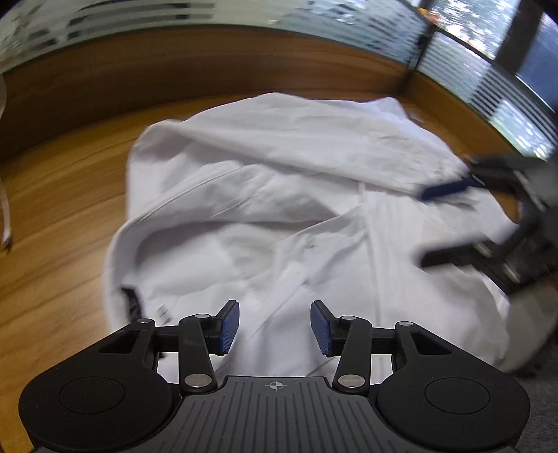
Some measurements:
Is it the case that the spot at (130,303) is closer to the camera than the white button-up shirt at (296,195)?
Yep
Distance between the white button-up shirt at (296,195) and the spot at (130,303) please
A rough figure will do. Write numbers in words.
One hundred eighty-one millimetres
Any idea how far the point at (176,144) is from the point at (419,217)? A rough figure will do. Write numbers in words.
Three hundred five millimetres
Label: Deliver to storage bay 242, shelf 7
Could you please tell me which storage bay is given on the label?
Storage bay 242
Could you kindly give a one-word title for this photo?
Laundry
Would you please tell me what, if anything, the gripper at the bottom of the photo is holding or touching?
The gripper doesn't appear to be holding anything, though its open fingers are just over the white fabric.
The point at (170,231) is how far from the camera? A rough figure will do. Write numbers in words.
Two hundred eight millimetres
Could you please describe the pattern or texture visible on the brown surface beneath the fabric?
Wood grain
